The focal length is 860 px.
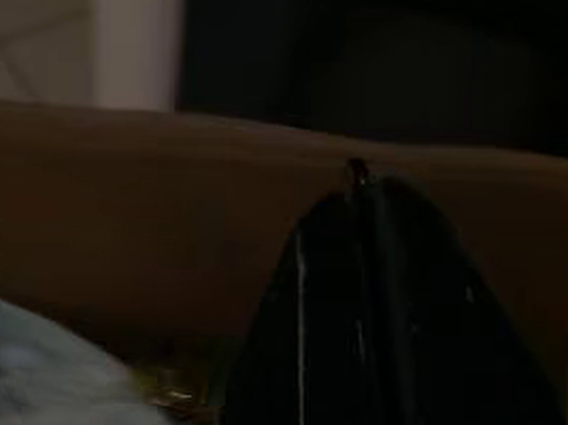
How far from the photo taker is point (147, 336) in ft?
1.402

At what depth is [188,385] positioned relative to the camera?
0.400 metres

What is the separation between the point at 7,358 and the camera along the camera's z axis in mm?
384

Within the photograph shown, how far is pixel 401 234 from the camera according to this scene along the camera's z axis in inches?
3.56

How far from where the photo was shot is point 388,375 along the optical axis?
0.076m

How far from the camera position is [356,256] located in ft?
0.295

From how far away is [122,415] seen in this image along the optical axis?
34.9cm

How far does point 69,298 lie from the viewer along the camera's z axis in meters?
0.402
